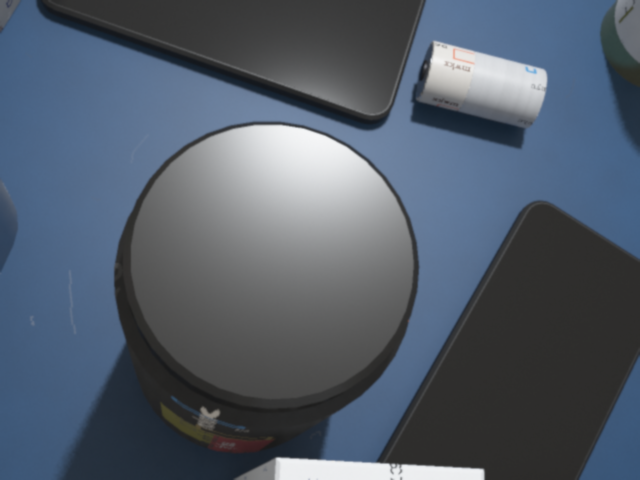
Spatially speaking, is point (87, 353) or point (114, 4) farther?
point (114, 4)

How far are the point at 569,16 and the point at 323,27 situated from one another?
0.393ft

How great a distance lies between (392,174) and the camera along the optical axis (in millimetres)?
382

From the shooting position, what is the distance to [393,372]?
358 mm

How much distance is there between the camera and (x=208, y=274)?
0.220m

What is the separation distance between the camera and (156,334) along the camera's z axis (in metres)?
0.214

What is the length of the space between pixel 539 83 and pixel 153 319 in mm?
225

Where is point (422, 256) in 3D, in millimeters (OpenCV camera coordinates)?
(43, 7, 374)

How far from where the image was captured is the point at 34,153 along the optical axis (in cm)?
36.1

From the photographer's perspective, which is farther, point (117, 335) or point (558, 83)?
point (558, 83)

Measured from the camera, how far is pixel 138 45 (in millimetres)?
381

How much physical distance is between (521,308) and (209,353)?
0.186m

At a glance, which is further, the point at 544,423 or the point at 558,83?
the point at 558,83

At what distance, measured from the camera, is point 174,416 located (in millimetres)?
278

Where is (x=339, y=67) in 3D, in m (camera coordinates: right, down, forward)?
(0.008, -0.074, 0.384)

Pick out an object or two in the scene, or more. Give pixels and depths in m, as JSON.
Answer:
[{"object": "battery", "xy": [481, 85], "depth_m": 0.373}]

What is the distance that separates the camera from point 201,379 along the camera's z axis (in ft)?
0.697

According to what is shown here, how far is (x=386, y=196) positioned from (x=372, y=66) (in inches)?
6.54
